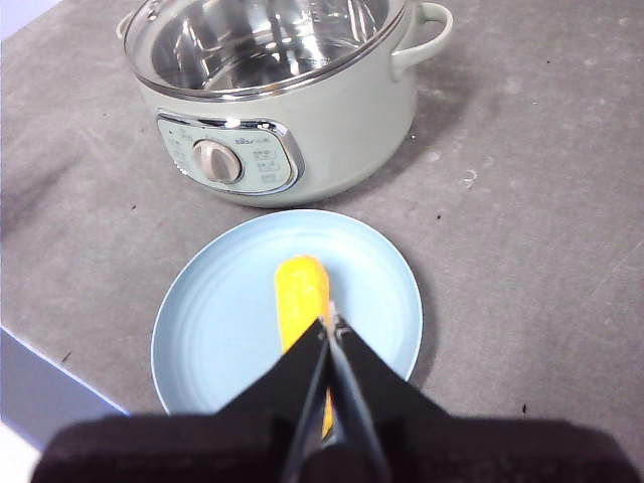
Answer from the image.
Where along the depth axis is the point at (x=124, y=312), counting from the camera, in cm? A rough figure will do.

That's 39 cm.

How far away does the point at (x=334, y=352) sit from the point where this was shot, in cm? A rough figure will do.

Around 11 cm.

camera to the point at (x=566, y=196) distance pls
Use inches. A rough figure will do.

Its depth is about 15 in.

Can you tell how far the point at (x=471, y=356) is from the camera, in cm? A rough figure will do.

About 32 cm.

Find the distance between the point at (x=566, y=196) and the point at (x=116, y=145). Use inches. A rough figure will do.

Straight line: 19 in.

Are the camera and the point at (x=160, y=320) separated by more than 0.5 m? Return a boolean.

False

